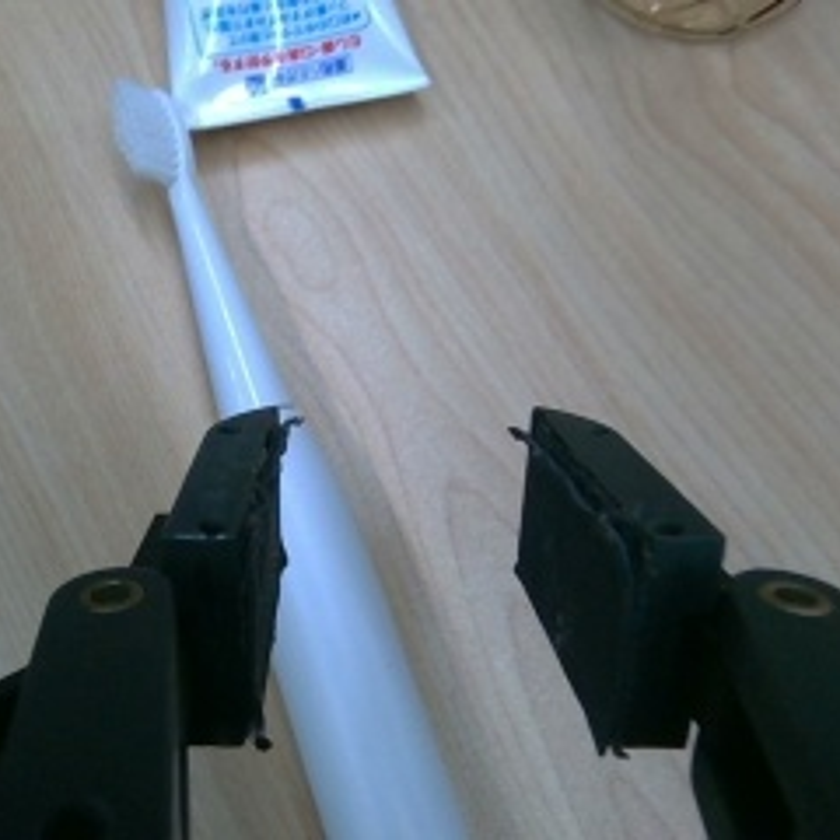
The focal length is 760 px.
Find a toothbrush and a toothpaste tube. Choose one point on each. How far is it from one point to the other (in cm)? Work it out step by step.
Toothbrush: at (358, 712), depth ≈ 14.6 cm
Toothpaste tube: at (271, 57), depth ≈ 17.8 cm
Offset in the image plane ≈ 14.2 cm
Depth offset = 17.8 − 14.6 = 3.2 cm
Distance = √(offset in the image plane² + depth offset²) = √(14.2² + 3.2²) = 14.6 cm
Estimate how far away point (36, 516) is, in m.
0.162
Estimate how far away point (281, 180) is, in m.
0.182
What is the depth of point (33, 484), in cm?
16.4
